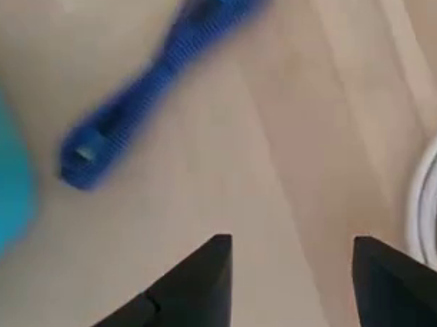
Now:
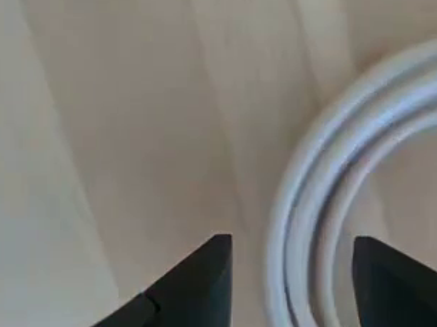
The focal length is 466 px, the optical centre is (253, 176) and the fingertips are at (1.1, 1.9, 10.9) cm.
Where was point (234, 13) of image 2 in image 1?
[370, 94]
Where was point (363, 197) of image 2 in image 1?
out of view
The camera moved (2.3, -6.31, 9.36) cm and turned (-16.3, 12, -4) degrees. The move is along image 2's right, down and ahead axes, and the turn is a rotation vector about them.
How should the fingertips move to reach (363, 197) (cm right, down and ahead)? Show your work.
Match in image 1: out of view, so can't triangulate
Estimated depth: about 15.9 cm
Right of the camera = (x - centre x) * depth / focal length = (363 - 253) * 15.9 / 466 = 3.8 cm
Down from the camera = (y - centre y) * depth / focal length = (197 - 176) * 15.9 / 466 = 0.7 cm
From the fingertips = (right, down, depth) - fingertips = (3.8, 0.7, 15.9) - (1.1, 1.9, 10.9) = (2.7, -1.2, 5.0) cm
Would closing now pinch that exact spot? no
